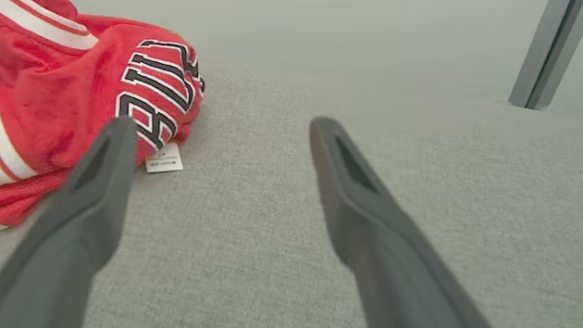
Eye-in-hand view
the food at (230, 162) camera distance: Not in this picture.
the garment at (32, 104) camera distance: 25.6cm.
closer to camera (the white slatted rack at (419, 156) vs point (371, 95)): No white slatted rack in this image.
